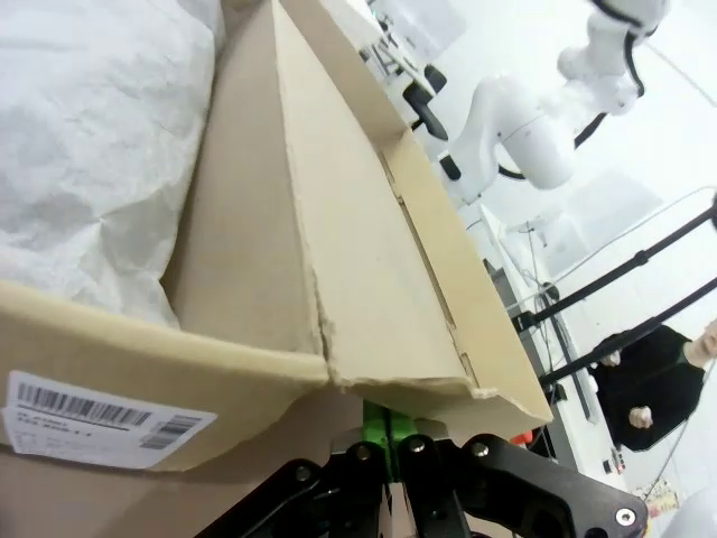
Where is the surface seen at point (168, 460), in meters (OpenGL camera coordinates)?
(-0.063, -0.060, -0.113)

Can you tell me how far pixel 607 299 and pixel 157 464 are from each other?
2.65 metres

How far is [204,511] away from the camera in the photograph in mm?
161

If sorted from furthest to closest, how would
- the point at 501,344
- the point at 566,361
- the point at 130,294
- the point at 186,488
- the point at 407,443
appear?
1. the point at 566,361
2. the point at 501,344
3. the point at 186,488
4. the point at 130,294
5. the point at 407,443

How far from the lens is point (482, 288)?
11.93 inches

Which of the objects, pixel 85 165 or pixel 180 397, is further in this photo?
pixel 85 165

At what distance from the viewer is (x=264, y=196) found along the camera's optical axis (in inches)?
5.60

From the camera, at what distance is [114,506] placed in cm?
13.0

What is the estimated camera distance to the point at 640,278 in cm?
208.4

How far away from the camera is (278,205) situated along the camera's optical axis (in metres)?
0.13

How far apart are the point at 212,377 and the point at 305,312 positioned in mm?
32

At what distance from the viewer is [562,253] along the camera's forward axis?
997 mm

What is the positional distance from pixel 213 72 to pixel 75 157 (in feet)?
0.52

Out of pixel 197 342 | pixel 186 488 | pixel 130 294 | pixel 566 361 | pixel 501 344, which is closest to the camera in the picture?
pixel 197 342

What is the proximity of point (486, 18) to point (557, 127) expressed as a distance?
2928 millimetres

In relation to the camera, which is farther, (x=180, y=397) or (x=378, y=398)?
(x=378, y=398)

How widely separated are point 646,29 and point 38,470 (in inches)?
33.74

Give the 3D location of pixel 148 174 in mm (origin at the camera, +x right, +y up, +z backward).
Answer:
(-87, 41, -147)

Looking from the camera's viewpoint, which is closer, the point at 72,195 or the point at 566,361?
the point at 72,195

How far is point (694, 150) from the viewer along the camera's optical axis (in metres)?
1.91

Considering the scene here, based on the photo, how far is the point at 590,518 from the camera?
2.57 inches

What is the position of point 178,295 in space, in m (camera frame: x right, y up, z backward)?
(-0.080, -0.008, -0.166)

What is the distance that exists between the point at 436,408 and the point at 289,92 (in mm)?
155
